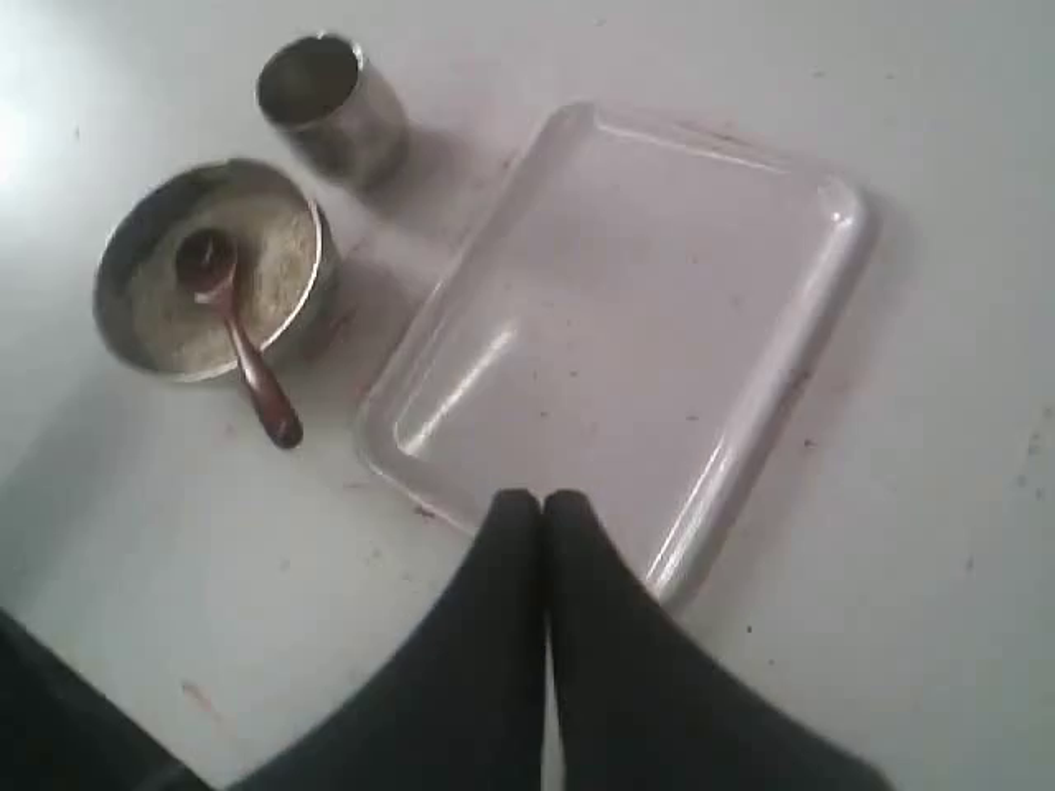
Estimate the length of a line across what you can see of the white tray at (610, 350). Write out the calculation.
Real size: about 20.1 cm
Edges: (462, 259), (773, 414)
Size in pixels = sqrt((773 - 462)^2 + (414 - 259)^2) = 347 px
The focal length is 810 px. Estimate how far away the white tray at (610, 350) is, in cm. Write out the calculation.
Depth = focal length * real size / size in pixels = 810 * 20.1 / 347 = 46.9 cm
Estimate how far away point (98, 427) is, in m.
0.495
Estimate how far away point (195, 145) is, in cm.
58.6
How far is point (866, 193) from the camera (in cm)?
45.9
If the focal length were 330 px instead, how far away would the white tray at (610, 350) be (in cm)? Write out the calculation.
Depth = focal length * real size / size in pixels = 330 * 20.1 / 347 = 19.1 cm
